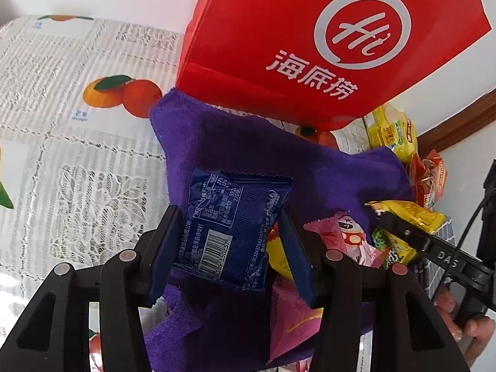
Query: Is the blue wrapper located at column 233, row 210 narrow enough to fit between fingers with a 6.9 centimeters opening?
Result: yes
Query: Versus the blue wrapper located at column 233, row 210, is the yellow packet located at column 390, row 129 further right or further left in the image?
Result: right
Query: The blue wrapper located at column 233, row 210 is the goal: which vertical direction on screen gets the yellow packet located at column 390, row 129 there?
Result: down
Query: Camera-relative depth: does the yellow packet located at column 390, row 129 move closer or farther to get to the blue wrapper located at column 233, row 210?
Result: closer
